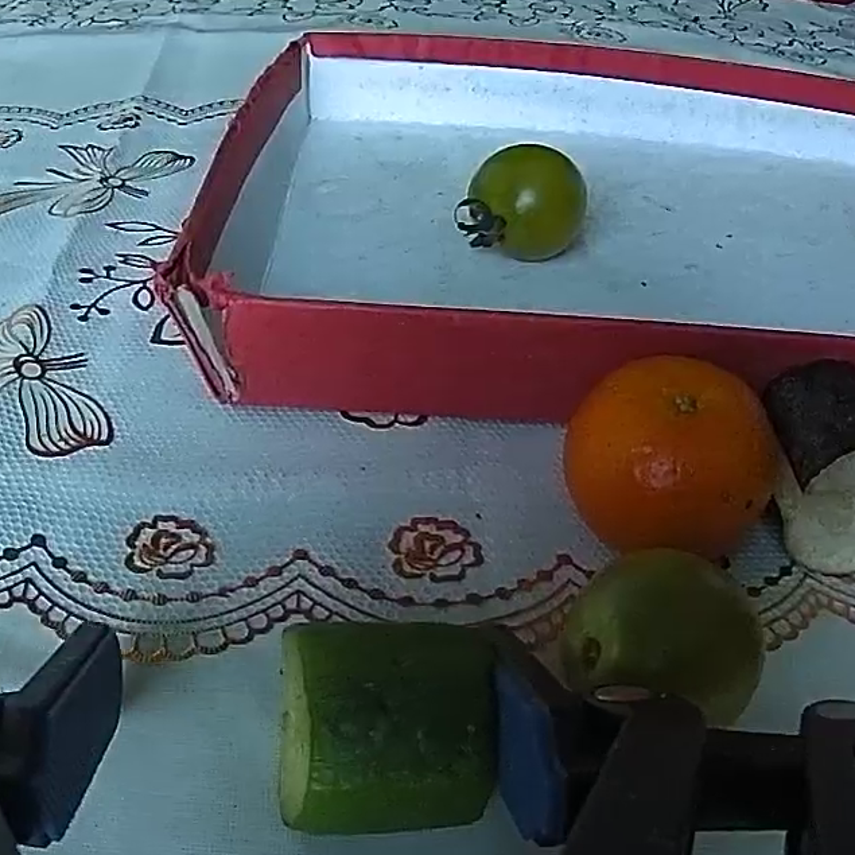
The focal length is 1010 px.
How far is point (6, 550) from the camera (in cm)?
19.7
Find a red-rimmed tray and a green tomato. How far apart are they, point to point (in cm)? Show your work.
Red-rimmed tray: pixel (756, 233), depth ≈ 30.4 cm
Green tomato: pixel (523, 202), depth ≈ 27.1 cm
Offset in the image plane ≈ 8.8 cm
Depth offset = 30.4 - 27.1 = 3.3 cm
Straight-line distance = √(offset in the image plane² + depth offset²) = √(8.8² + 3.3²) = 9.4 cm
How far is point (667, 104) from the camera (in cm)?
35.5
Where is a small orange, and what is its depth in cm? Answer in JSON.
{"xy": [673, 451], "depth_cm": 17.9}
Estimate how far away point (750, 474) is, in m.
0.178
